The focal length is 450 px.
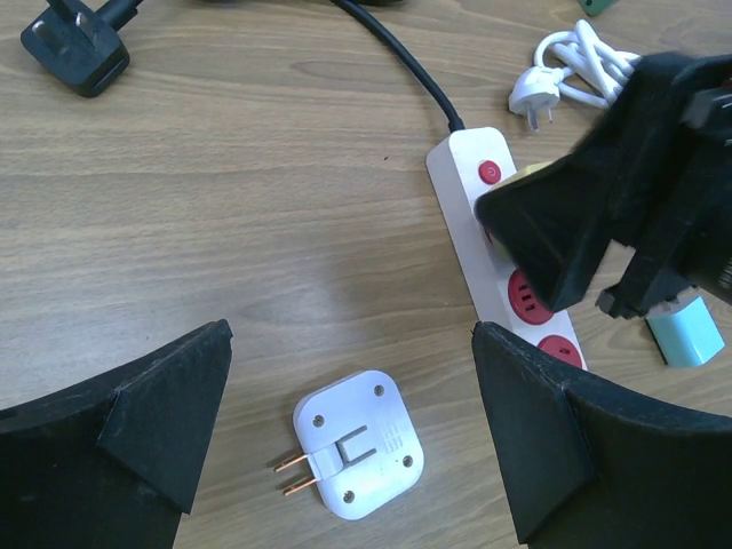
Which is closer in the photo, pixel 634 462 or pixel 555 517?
pixel 634 462

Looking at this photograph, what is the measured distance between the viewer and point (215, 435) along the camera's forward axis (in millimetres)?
216

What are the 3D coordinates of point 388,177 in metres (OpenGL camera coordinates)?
(0.012, 0.066, -0.285)

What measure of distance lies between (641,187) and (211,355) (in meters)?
0.149

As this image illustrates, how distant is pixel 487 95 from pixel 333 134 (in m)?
0.134

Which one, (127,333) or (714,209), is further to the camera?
(127,333)

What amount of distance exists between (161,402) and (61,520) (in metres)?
0.034

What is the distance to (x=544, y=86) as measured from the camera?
31.2 cm

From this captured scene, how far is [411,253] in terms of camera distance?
28.0cm

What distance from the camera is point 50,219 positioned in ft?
0.687

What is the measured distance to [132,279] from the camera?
21.7 cm

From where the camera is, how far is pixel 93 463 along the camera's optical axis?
0.076 m

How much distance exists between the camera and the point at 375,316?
0.261m

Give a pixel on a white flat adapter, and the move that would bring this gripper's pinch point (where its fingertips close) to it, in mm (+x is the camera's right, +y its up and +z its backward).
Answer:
[357, 444], offset (0, -66, -76)

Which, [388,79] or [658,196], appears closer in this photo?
[658,196]

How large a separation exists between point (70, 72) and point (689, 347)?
0.420 metres

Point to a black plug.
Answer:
(79, 47)

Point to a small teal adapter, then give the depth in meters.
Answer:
[686, 332], 0.324 meters

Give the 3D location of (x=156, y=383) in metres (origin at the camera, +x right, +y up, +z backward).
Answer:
(-0.047, -0.023, -0.098)

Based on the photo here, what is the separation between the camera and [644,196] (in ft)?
0.506
